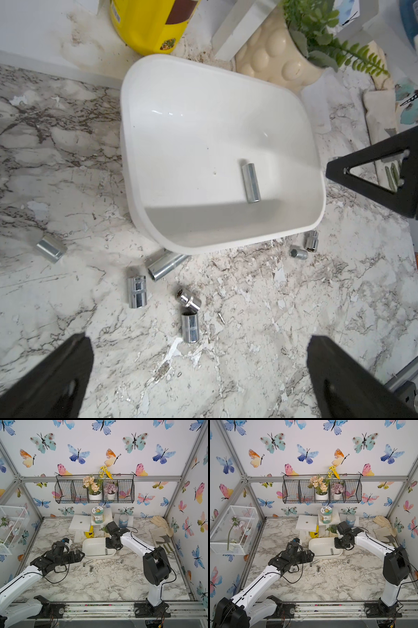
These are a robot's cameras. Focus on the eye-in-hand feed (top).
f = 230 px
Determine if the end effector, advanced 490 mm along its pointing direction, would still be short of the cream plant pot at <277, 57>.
No
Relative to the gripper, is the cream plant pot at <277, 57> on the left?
No
